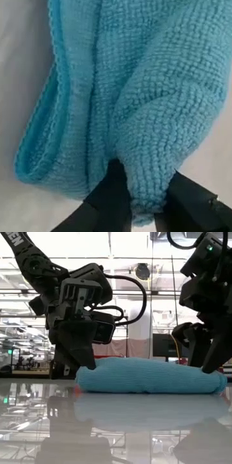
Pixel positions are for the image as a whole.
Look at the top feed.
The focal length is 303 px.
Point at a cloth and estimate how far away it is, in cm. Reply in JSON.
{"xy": [143, 201], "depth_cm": 8.4}
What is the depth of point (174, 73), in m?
0.101
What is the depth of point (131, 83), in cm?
10.6
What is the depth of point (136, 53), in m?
0.114
